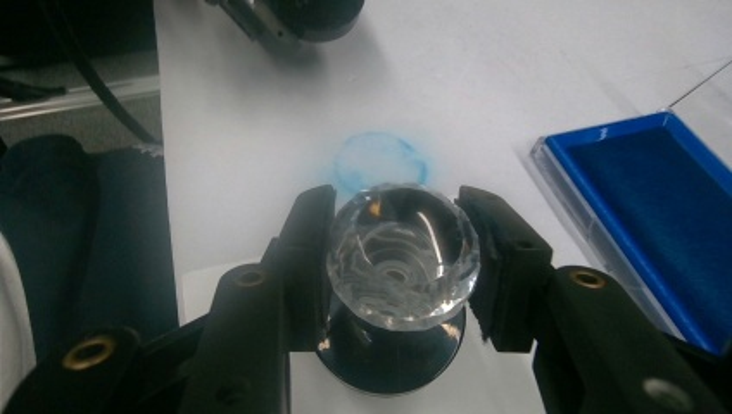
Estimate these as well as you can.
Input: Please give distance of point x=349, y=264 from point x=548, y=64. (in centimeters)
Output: 23.9 cm
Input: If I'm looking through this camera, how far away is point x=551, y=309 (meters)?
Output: 0.070 m
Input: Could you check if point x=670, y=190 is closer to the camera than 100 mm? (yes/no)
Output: No
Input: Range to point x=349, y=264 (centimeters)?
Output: 8.3 cm
